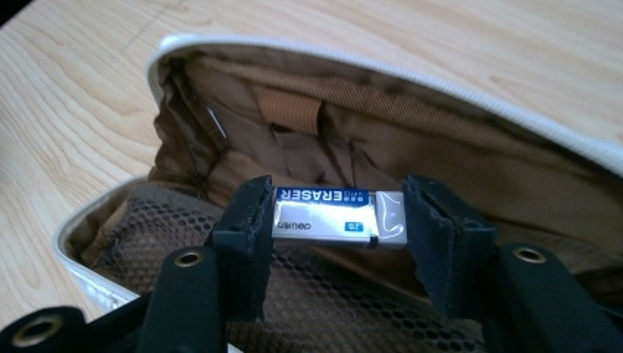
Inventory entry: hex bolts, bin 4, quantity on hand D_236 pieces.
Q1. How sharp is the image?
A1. Slightly soft and grainy.

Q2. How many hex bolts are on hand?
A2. There are D_236 pieces on hand.

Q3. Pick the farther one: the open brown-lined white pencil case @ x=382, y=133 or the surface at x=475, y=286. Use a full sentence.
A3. Comparing the surface at x=475, y=286 and the open brown-lined white pencil case @ x=382, y=133, the more distant object is the open brown-lined white pencil case @ x=382, y=133.

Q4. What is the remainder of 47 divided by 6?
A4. The remainder is 5.

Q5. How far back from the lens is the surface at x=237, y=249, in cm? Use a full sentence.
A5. From the viewpoint of this photo, the surface at x=237, y=249 is 7.0 cm away.

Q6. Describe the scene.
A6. A black gripper holds a small eraser in a blue and white sleeve above an open pencil case. The case has a brown lining and a mesh pocket, and it sits on a light wood-grain surface.

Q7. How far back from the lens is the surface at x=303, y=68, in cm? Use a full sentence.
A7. As far as I can tell, the surface at x=303, y=68 is 10.7 cm from the camera.

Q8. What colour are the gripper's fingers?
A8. The gripper's fingers are black.

